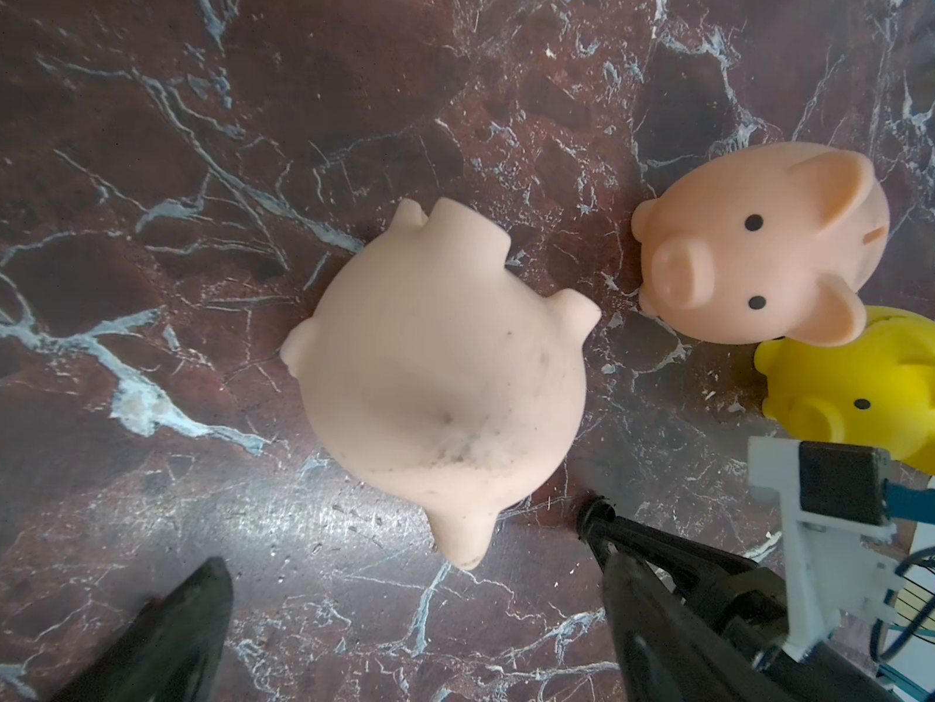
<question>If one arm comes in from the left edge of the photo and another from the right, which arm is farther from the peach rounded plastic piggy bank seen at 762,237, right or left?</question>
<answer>left</answer>
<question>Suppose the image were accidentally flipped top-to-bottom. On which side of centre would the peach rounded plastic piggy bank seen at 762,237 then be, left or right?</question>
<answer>right</answer>
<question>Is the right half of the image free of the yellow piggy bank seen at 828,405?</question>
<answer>no</answer>
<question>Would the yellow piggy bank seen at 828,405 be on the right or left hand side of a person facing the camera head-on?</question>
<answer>left</answer>
